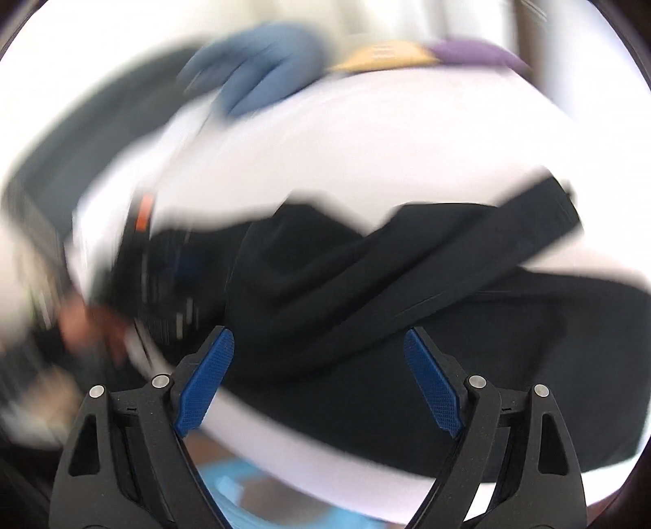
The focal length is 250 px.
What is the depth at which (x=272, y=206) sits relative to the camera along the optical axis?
48.9 cm

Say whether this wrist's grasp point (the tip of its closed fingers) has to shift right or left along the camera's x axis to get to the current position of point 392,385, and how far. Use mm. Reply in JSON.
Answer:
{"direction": "right", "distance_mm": 76}

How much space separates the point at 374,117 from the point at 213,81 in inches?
31.58

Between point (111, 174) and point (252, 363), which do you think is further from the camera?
point (111, 174)

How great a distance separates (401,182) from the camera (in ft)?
1.317

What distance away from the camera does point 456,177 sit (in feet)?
1.194

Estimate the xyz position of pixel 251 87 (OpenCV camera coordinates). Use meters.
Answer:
(-0.279, -0.749, 0.844)

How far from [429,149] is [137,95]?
201.4cm

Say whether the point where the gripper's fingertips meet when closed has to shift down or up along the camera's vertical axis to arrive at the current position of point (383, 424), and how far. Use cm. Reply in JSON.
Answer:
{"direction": "down", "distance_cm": 12.4}

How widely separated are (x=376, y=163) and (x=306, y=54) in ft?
3.557

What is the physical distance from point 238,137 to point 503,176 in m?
0.931

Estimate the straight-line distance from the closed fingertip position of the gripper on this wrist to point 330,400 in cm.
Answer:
15.6

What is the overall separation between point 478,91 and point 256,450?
104.1cm

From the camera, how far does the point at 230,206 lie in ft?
1.832

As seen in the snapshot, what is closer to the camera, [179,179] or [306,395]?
[306,395]

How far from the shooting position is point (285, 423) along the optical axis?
0.775 ft

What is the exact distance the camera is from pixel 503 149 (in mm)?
366

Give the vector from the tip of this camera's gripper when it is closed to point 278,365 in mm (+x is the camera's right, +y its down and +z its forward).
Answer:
(-46, 81, 143)

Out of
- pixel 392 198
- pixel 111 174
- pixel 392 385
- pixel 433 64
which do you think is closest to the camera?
pixel 392 385

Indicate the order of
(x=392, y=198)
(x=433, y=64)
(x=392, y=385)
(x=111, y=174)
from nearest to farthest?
1. (x=392, y=385)
2. (x=392, y=198)
3. (x=433, y=64)
4. (x=111, y=174)

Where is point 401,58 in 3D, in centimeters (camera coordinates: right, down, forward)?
(37.1, -90.9, 78.2)

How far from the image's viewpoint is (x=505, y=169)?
33.5cm

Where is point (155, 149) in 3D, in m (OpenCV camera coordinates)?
(-1.023, -0.724, 1.222)

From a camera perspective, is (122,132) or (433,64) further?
(122,132)

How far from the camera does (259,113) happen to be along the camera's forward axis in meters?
1.020

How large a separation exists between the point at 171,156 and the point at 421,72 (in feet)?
4.543

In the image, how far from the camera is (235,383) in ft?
0.917
